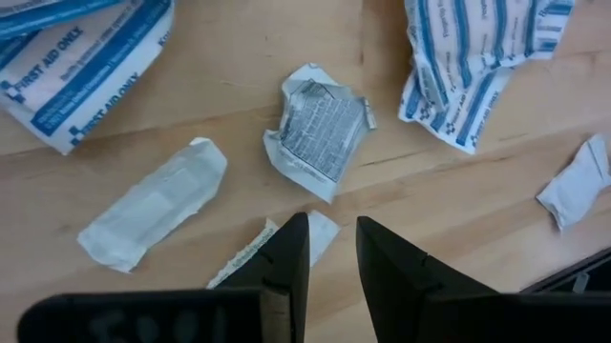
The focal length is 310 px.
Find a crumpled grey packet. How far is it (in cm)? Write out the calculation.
Location: (320, 129)
Edge pixels: (287, 176), (341, 84)
Size in pixels = √((341 − 287)² + (176 − 84)²) = 107 px
Real size ≈ 4.2 cm
Depth = focal length × real size ÷ size in pixels = 310 × 4.2 ÷ 107 = 12.2 cm
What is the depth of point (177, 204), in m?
0.12
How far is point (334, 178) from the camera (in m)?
0.13
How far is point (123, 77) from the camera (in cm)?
9.3
